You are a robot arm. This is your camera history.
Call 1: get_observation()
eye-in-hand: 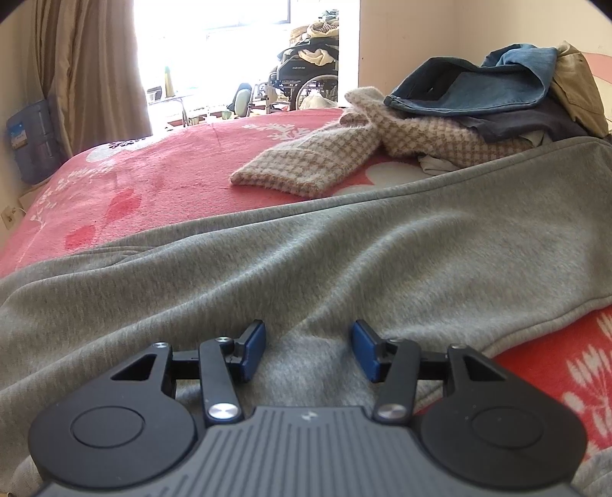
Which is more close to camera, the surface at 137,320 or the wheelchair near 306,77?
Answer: surface at 137,320
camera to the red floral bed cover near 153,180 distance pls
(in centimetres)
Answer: 32.7
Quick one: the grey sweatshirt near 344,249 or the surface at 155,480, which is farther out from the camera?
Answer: grey sweatshirt near 344,249
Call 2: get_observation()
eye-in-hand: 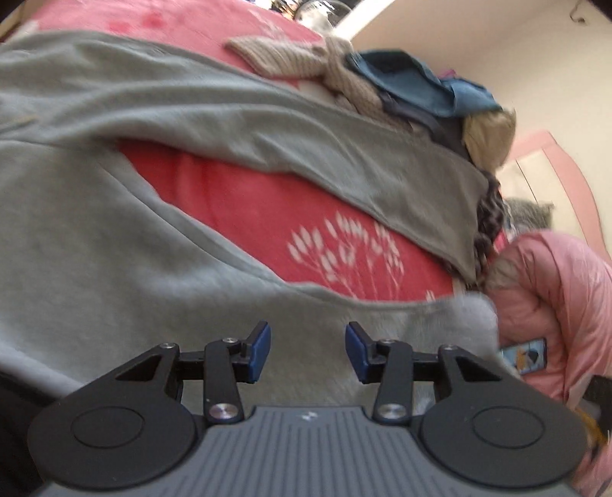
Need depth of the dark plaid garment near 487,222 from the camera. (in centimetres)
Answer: 59.0
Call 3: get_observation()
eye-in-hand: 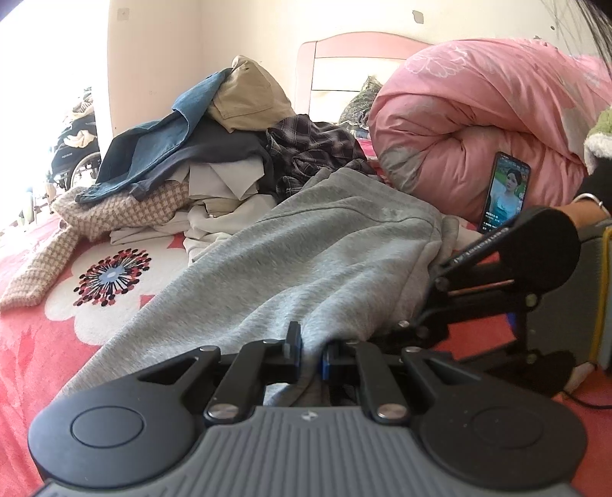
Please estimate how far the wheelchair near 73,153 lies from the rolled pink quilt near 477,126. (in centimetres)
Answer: 230.6
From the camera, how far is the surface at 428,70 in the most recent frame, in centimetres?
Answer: 37.3
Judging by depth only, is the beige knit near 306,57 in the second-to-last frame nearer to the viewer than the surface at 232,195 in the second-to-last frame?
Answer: Nope
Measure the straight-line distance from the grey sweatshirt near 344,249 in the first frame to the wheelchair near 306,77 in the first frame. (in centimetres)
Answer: 198.7
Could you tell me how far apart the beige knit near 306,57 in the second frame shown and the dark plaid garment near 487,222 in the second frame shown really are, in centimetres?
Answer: 54.1
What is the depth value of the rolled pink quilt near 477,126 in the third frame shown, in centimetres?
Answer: 40.1
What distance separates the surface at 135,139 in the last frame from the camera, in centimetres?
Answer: 45.5
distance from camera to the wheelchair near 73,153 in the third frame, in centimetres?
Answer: 146.6
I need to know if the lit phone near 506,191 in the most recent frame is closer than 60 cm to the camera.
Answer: Yep
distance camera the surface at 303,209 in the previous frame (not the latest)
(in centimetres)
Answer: 31.6
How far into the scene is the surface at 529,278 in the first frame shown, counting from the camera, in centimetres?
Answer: 18.9
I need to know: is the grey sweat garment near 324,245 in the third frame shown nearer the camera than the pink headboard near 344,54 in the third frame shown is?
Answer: Yep
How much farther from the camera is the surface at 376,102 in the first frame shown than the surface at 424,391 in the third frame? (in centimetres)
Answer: 27.9
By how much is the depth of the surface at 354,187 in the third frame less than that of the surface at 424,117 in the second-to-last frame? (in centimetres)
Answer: 8.4
